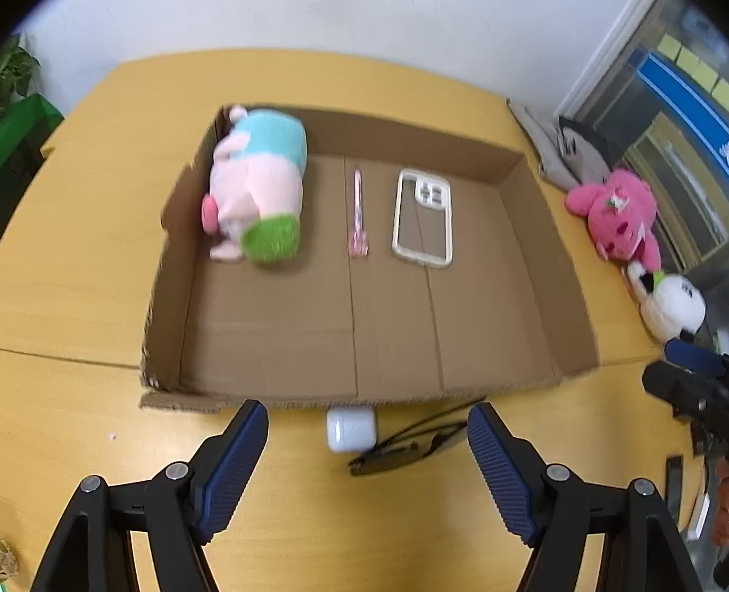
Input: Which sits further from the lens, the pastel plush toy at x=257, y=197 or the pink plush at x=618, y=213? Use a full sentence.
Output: Looking at the pink plush at x=618, y=213 and the pastel plush toy at x=257, y=197, the one further back is the pink plush.
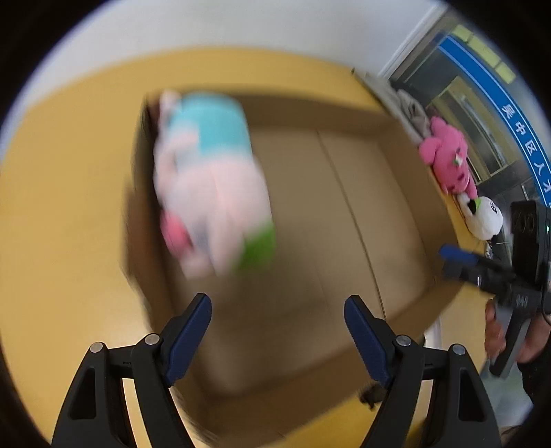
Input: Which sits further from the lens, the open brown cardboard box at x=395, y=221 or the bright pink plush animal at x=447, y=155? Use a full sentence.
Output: Looking at the bright pink plush animal at x=447, y=155 and the open brown cardboard box at x=395, y=221, the one further back is the bright pink plush animal.
